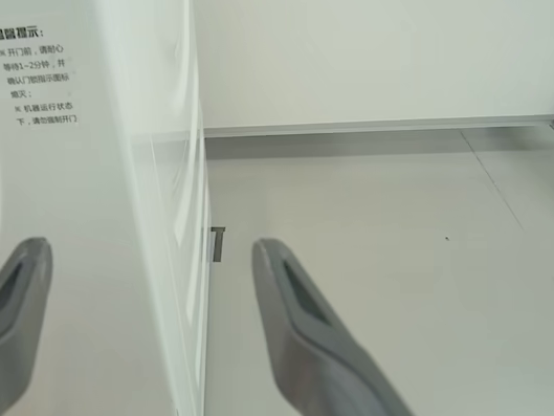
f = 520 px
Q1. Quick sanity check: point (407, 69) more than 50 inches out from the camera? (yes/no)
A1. no

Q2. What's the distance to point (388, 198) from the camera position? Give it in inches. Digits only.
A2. 36.1

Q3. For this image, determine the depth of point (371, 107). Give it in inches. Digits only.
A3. 37.1

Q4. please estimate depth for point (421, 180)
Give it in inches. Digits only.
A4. 37.7

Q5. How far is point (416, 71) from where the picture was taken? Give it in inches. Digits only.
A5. 36.1

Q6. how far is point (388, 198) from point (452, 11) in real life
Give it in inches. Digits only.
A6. 11.3

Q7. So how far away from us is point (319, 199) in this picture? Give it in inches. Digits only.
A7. 35.9

